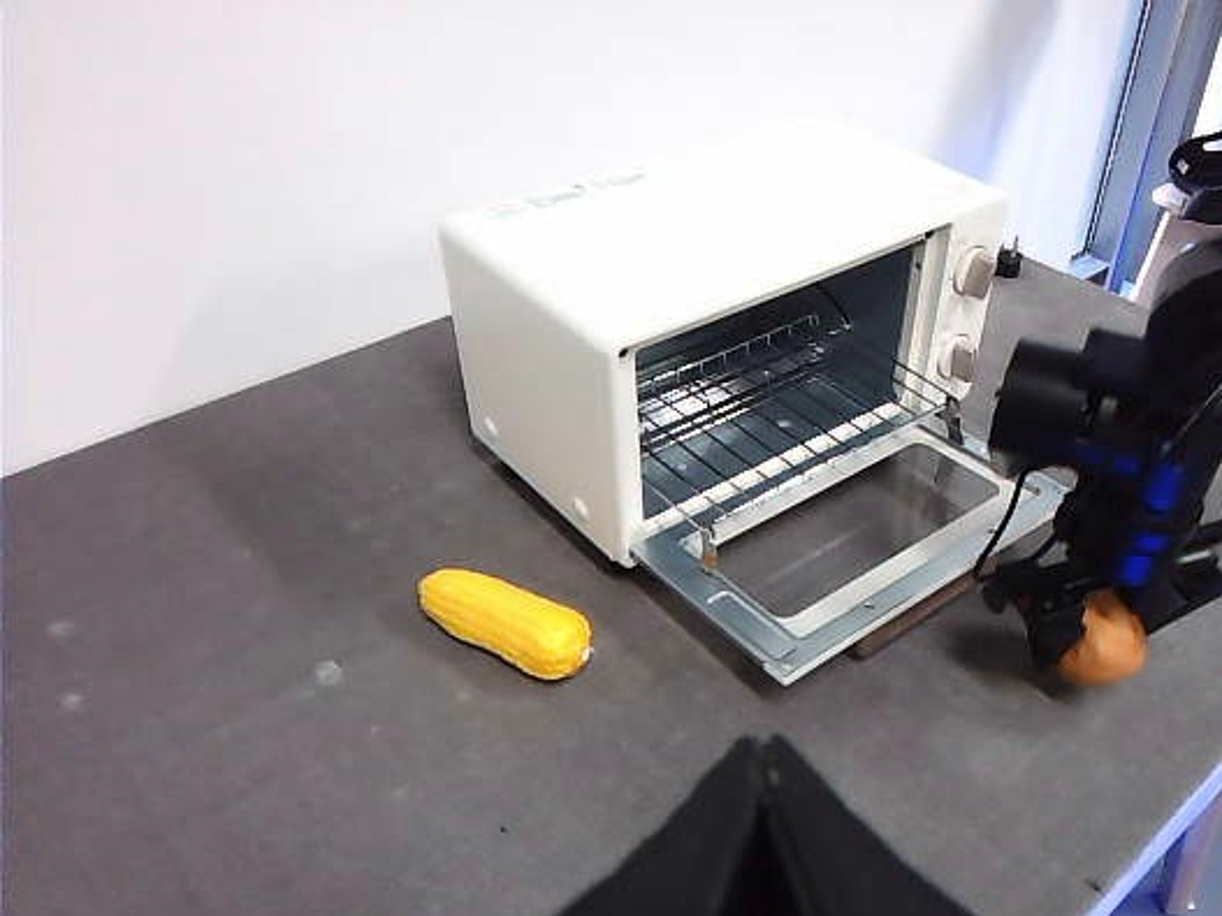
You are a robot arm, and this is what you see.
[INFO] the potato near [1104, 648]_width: 0.041 metres
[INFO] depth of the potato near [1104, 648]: 0.621 metres
